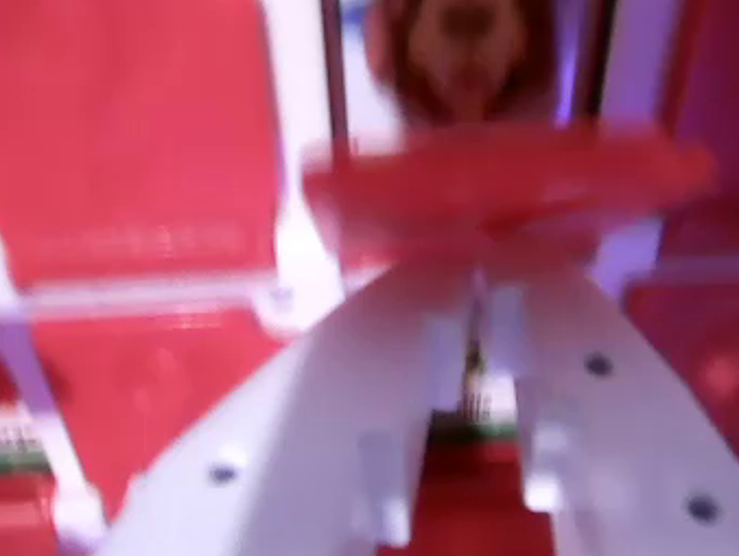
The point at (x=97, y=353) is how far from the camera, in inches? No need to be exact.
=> Close to 3 inches.
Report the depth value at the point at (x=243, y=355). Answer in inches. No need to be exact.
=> The depth is 3 inches.
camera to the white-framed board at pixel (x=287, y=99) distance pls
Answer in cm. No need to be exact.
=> Its depth is about 7 centimetres.
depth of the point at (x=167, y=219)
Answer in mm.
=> The depth is 72 millimetres.
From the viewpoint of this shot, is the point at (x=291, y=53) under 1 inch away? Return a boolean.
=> False
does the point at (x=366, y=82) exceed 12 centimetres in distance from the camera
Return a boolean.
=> False
